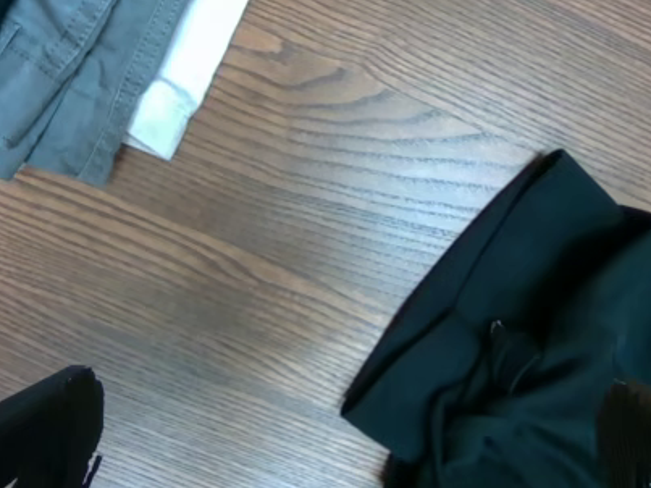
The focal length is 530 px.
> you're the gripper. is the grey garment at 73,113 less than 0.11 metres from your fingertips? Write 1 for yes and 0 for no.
0
